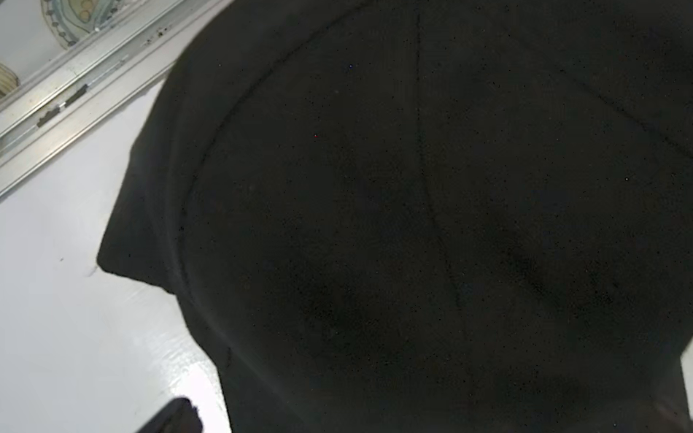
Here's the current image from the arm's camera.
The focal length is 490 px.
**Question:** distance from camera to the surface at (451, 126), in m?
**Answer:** 0.096

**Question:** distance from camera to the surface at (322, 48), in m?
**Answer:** 0.100

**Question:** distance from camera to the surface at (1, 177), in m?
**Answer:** 0.266

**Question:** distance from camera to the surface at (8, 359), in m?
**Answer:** 0.220

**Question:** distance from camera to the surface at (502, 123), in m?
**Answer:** 0.094

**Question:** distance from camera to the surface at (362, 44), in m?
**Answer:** 0.098

